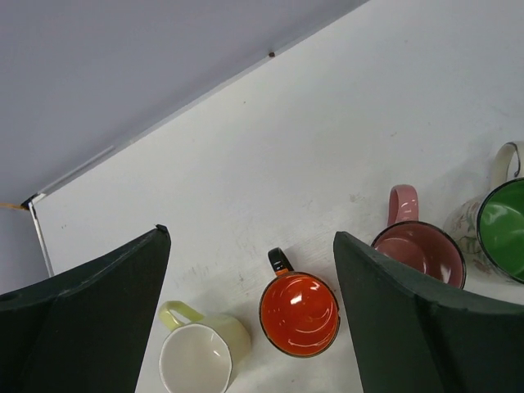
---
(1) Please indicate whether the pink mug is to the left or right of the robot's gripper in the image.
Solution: right
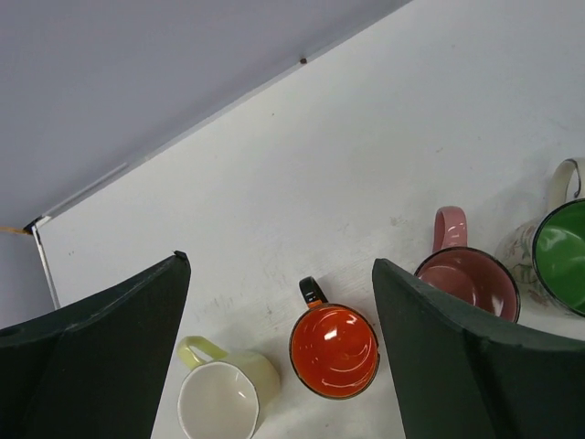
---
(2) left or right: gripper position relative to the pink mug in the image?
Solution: left
